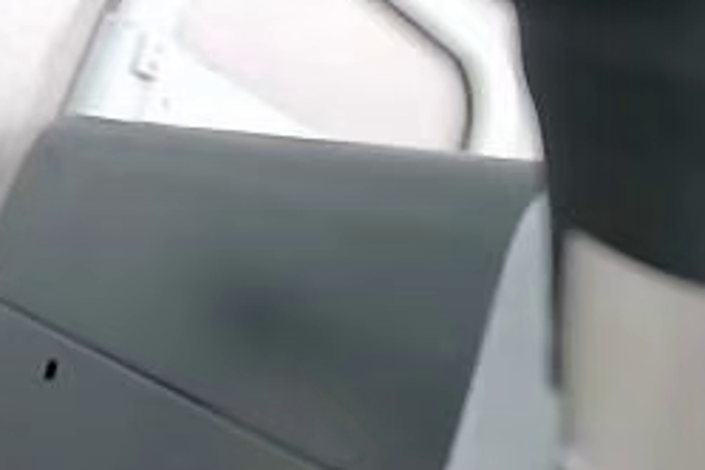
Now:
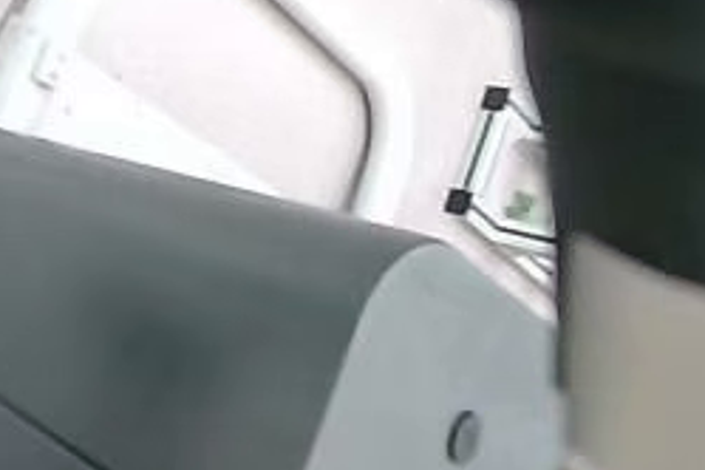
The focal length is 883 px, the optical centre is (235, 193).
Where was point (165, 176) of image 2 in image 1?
[280, 143]
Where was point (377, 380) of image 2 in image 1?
[531, 317]
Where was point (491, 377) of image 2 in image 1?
hidden
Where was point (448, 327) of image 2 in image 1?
hidden
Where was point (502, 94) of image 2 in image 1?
hidden
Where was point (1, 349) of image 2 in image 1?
[130, 324]
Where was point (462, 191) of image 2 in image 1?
hidden
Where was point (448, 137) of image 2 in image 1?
hidden
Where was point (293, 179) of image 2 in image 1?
hidden
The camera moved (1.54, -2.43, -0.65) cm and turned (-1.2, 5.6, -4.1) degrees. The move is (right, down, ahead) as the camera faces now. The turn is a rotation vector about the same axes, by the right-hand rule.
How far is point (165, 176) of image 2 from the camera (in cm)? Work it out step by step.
Same point in image 1: (280, 143)
Lens distortion: small
Corrected for the turn = (280, 143) rotated by (1.2, -5.6, 4.1) degrees = (198, 125)
Disparity in y = 125 − 176 = -51 px
Pixels from centre = 125 − 193 = -68 px
Depth = (focal length × move down − pixels from centre × move ahead) ÷ disparity = (883 × (-2.43) − (-68) × (-0.65)) ÷ (-51) = (-2145.69 − 44.2) ÷ (-51) = -2189.89 ÷ (-51) = 42.9 cm
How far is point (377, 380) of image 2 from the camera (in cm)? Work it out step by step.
Same point in image 1: (531, 317)
Lens distortion: small
Corrected for the turn = (531, 317) rotated by (1.2, -5.6, 4.1) degrees = (429, 312)
Disparity in y = 312 − 380 = -68 px
Pixels from centre = 312 − 193 = 119 px
Depth = (focal length × move down − pixels from centre × move ahead) ÷ disparity = (883 × (-2.43) − 119 × (-0.65)) ÷ (-68) = (-2145.69 − (-77.35)) ÷ (-68) = -2068.34 ÷ (-68) = 30.4 cm
